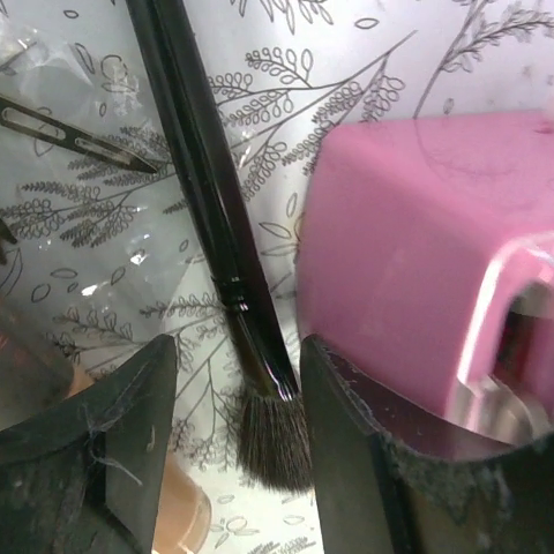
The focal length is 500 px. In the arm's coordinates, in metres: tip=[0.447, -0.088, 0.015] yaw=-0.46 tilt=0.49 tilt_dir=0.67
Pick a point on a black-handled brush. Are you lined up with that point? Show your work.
Black-handled brush: at (274, 447)
Where the gripper would land: (235, 338)
Error right in the picture ≈ 0.014 m
Error up in the picture ≈ -0.046 m
Picture right, in the arm's axes = (cos(yaw), sin(yaw)) = (cos(-0.46), sin(-0.46)) = (0.896, -0.444)
Picture up, in the arm's axes = (-sin(yaw), cos(yaw)) = (0.444, 0.896)
Move = error right · picture right + error up · picture up = 0.014 · (0.896, -0.444) + (-0.046) · (0.444, 0.896) = (-0.008, -0.047) m
Goal = tip + move = (0.447, -0.088) + (-0.008, -0.047) = (0.439, -0.135) m
Length of the move = √((-0.008)² + (-0.047)²) = 0.048 m
Lined up (within 0.02 m)? 0.048 ≥ 0.02, so no
